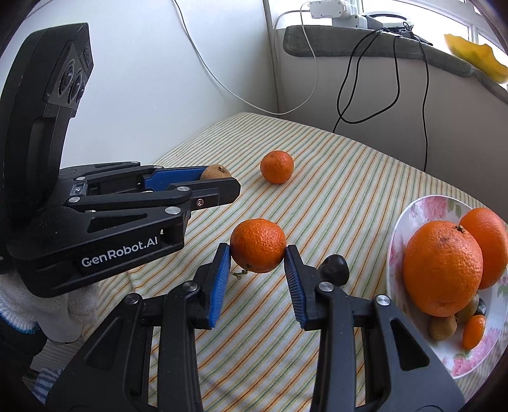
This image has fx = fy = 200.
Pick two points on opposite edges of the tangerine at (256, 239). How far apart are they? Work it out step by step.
Physical span ≈ 3.4 cm
Opposite edges: (255, 218), (260, 274)
Span in the image = √((260 − 255)² + (274 − 218)²) = 56 px
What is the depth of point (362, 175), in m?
0.212
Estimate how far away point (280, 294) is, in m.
0.136
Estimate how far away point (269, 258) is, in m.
0.108
